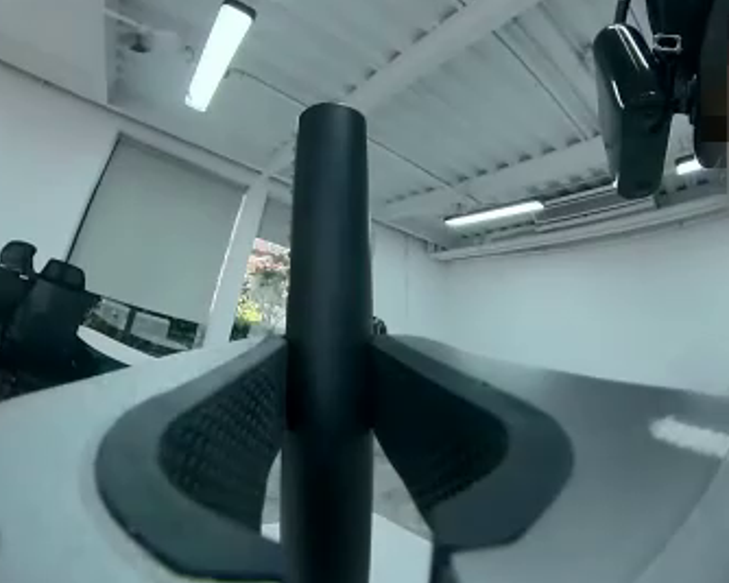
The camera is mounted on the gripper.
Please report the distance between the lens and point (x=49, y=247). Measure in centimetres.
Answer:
212.3
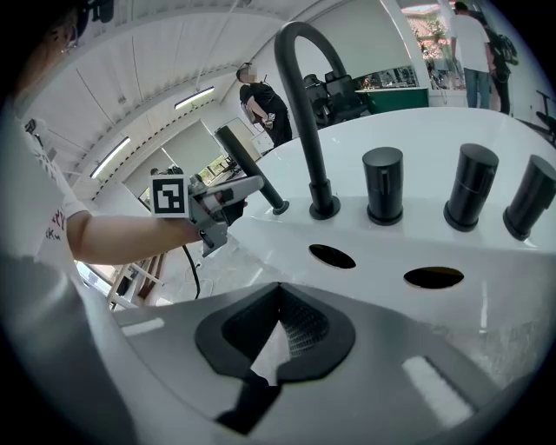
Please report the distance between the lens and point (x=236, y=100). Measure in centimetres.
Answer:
319.4
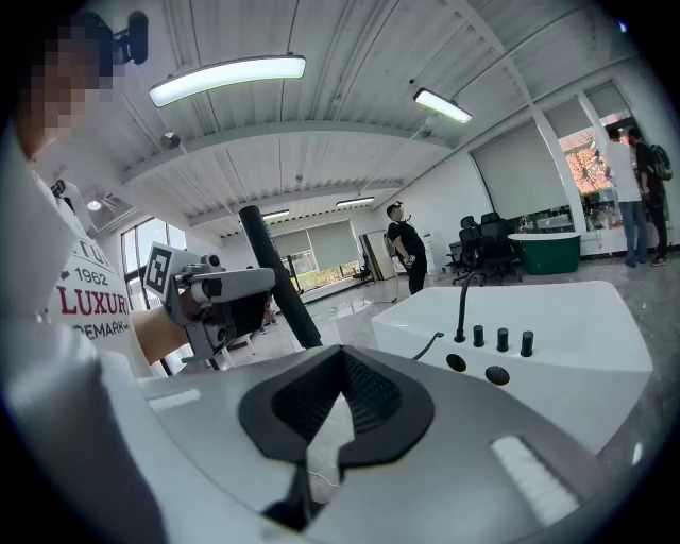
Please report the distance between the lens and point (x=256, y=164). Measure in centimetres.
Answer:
191.3
